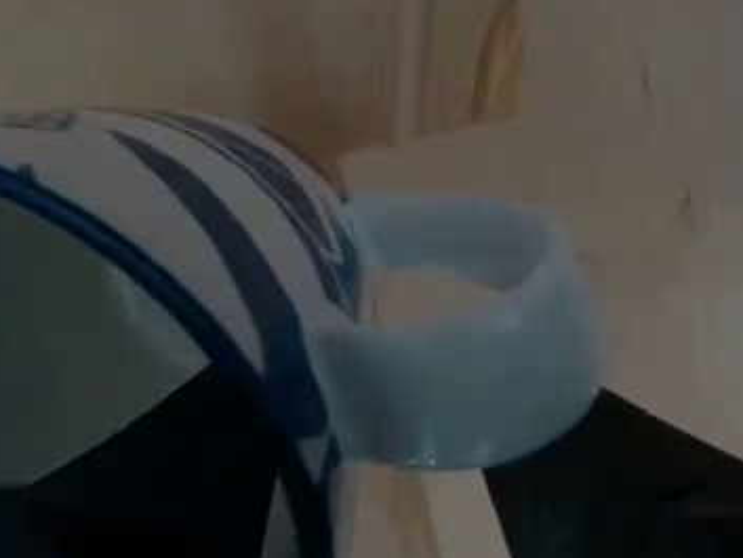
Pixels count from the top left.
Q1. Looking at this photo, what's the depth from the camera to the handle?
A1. Somewhere near 8.4 cm.

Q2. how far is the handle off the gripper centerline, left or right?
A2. Close to 0.6 cm to the right.

